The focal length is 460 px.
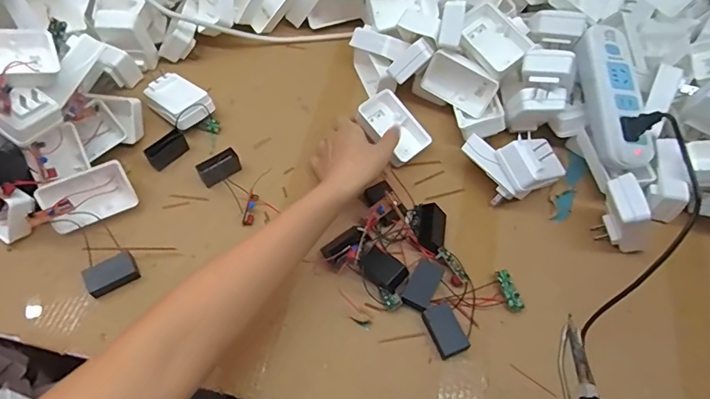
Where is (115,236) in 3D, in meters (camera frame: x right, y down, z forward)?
(-0.267, 0.042, 0.518)

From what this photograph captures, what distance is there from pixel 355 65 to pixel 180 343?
46.6cm

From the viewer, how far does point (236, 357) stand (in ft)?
1.510

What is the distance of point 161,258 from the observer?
1.679 ft

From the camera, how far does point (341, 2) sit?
71.3 centimetres

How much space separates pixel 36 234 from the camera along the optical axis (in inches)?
20.58

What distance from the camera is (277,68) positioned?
681 mm

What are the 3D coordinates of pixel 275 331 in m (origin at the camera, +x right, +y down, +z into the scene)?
(-0.081, 0.135, 0.473)

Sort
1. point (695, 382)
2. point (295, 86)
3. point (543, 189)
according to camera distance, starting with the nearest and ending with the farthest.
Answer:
1. point (695, 382)
2. point (543, 189)
3. point (295, 86)

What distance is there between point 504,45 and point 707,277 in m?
0.350

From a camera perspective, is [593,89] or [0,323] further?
[593,89]

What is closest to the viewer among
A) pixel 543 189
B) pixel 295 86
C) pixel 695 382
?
pixel 695 382

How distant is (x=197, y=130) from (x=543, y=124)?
0.447 metres

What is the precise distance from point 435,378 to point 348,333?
3.74 inches

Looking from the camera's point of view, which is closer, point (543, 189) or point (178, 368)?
point (178, 368)

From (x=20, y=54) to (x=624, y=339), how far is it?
0.679m

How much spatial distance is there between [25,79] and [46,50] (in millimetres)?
48

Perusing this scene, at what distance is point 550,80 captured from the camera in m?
0.534

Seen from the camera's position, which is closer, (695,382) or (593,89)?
(695,382)

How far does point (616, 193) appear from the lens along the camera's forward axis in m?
0.479

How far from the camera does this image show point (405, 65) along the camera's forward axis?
1.842 feet

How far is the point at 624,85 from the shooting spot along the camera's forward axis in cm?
53.0

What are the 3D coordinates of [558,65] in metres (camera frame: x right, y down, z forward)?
(0.228, -0.150, 0.520)
